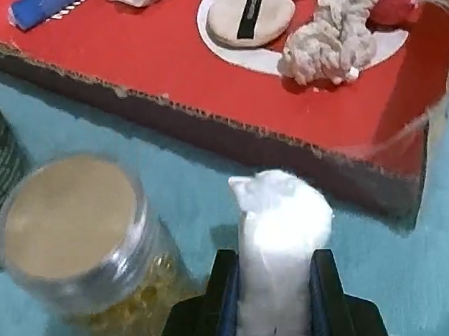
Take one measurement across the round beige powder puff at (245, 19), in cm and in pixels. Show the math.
Real size ≈ 5.0 cm
Opposite edges: (206, 19), (291, 19)
Apparent size = 291 - 206 = 85 px
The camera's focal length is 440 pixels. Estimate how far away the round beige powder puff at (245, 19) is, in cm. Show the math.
Distance from the camera = focal length × real size / apparent size = 440 × 5.0 / 85 = 25.9 cm
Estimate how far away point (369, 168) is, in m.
0.143
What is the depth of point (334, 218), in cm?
18.0
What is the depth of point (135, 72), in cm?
24.2
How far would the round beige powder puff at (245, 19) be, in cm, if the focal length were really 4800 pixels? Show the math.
Distance from the camera = focal length × real size / apparent size = 4800 × 5.0 / 85 = 282.4 cm
